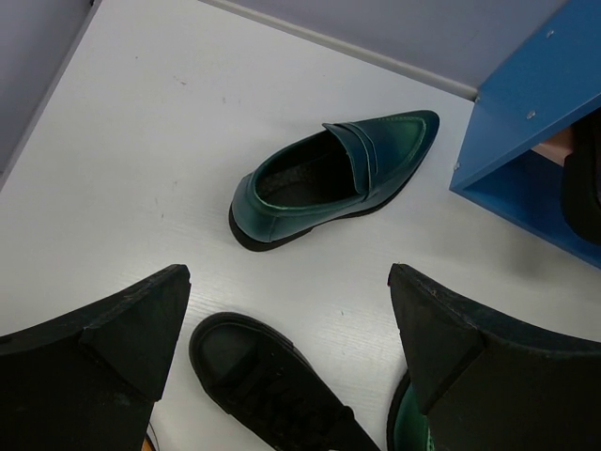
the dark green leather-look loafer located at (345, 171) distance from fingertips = 26.7 cm.
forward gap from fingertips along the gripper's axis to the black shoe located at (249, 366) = 3.4 cm.
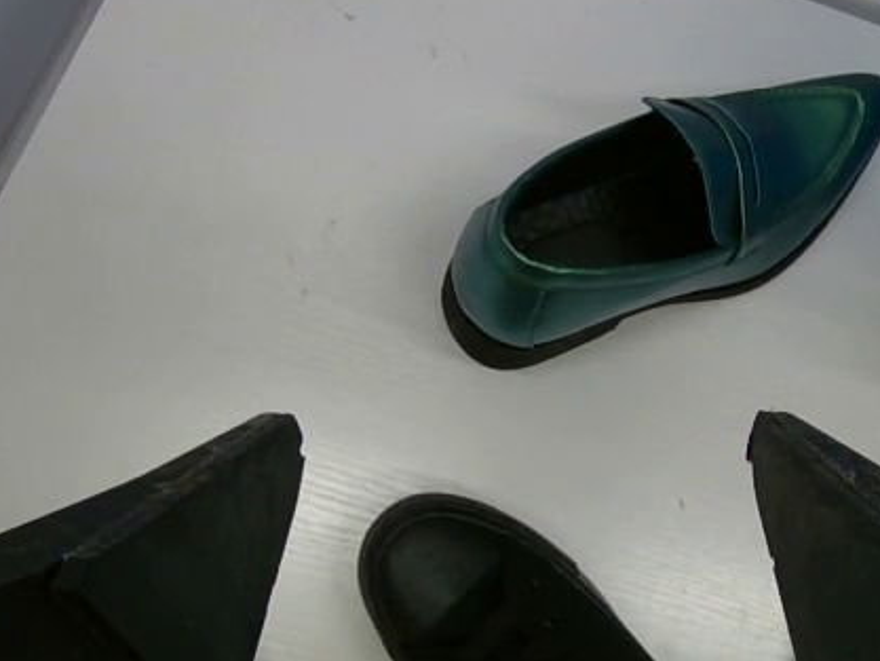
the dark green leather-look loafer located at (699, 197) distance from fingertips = 29.3 cm.
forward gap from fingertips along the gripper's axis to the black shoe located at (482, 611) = 5.2 cm.
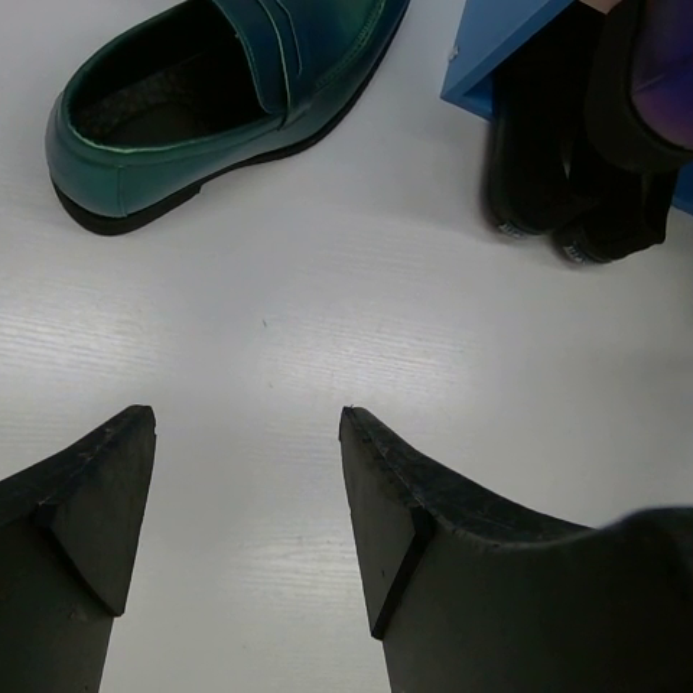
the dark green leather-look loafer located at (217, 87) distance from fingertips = 28.7 cm.
